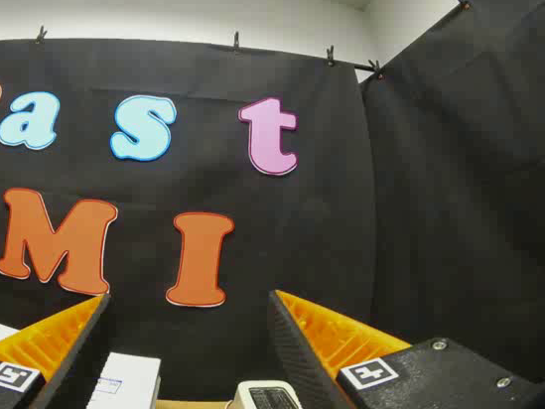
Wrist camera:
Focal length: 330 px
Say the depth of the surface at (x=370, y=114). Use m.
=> The surface at (x=370, y=114) has a depth from the camera of 1.135 meters.
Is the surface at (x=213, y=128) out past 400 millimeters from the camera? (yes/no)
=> yes
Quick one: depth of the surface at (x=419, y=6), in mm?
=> The surface at (x=419, y=6) lies at roughly 1479 millimeters from the camera.
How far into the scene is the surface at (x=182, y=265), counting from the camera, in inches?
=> In camera coordinates, the surface at (x=182, y=265) has a depth of 31.1 inches.
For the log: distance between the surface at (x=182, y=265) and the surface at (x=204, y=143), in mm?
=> A straight line from the surface at (x=182, y=265) to the surface at (x=204, y=143) would be 390 millimeters long.
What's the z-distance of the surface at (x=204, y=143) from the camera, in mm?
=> In camera coordinates, the surface at (x=204, y=143) has a depth of 870 millimeters.
